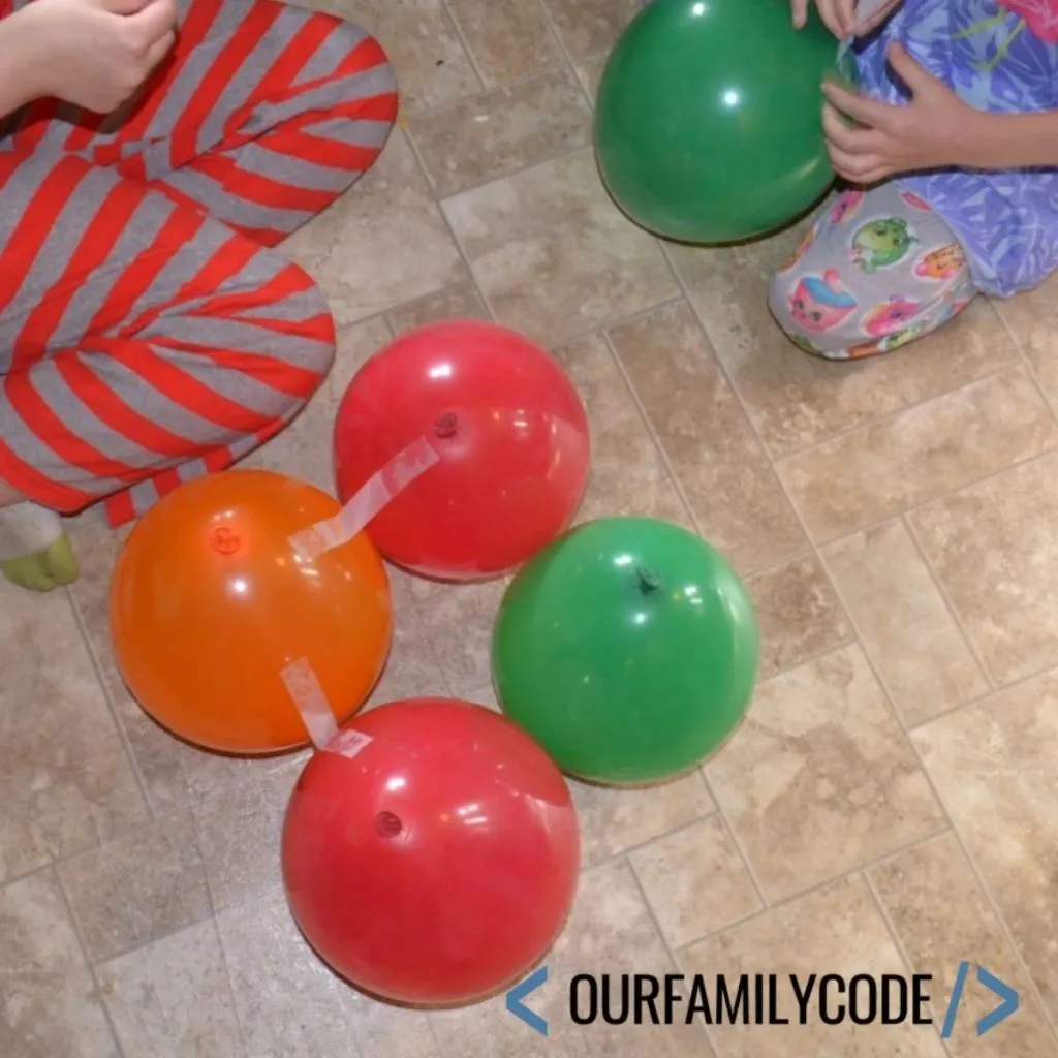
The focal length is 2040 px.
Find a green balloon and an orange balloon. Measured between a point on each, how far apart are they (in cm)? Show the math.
Green balloon: at (625, 651), depth ≈ 151.2 cm
Orange balloon: at (246, 613), depth ≈ 150.0 cm
Offset in the image plane ≈ 28.1 cm
Depth offset = 151.2 - 150.0 = 1.2 cm
Total distance = sqrt(offset in the image plane^2 + depth offset^2) = sqrt(28.1^2 + 1.2^2) = 28.1 cm
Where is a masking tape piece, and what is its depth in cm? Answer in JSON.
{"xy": [366, 501], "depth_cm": 156.4}
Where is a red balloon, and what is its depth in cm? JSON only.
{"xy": [431, 852], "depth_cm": 145.1}
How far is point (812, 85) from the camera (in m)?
1.649
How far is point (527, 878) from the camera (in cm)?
148.6
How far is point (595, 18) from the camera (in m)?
1.938
